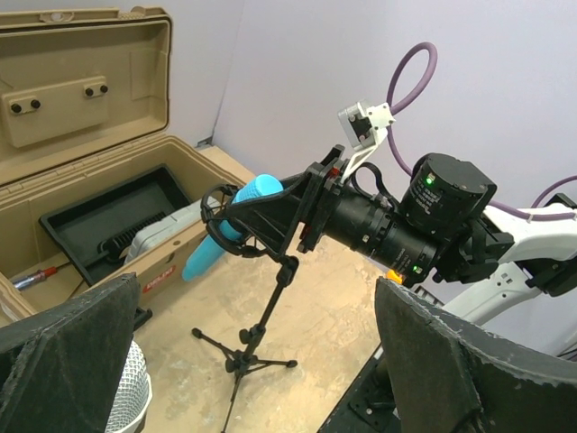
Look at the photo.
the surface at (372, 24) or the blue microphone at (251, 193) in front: the blue microphone at (251, 193)
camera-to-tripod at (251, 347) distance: 57.1 cm
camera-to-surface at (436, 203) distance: 33.0 cm
